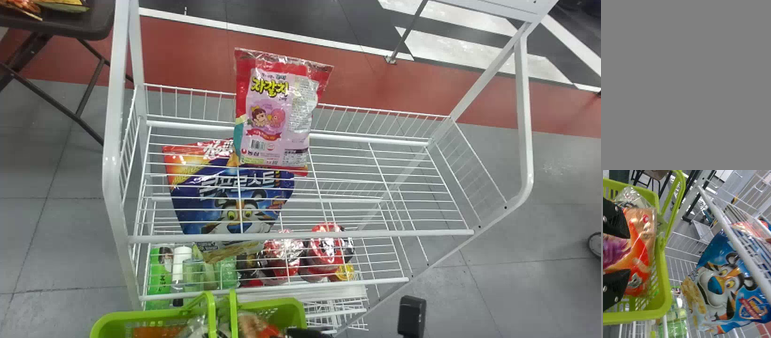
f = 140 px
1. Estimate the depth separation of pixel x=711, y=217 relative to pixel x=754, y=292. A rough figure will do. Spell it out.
two hundred fifty-eight centimetres
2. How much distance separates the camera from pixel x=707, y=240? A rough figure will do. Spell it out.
two hundred twenty-nine centimetres
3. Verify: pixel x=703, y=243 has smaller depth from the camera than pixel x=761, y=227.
no
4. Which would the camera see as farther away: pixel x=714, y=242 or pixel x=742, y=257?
pixel x=714, y=242
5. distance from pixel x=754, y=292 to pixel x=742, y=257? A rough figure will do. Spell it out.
sixteen centimetres
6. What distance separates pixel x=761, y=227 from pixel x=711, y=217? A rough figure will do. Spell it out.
two hundred fifty-four centimetres
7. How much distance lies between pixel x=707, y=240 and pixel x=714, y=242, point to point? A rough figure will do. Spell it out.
one hundred eighty-eight centimetres
